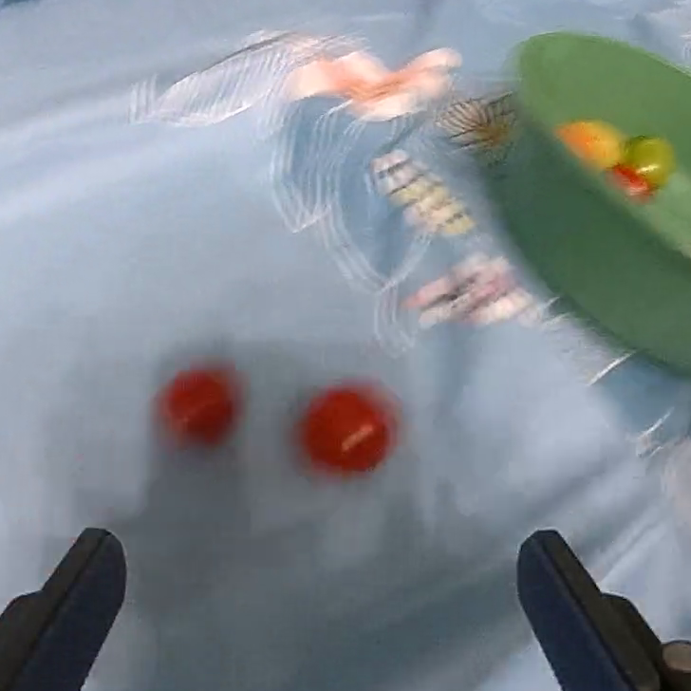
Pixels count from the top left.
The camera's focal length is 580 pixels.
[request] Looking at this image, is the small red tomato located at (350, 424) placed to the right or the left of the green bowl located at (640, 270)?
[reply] Left
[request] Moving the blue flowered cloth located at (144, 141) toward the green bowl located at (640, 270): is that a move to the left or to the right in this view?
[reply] Right
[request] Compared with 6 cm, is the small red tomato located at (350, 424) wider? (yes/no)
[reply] No
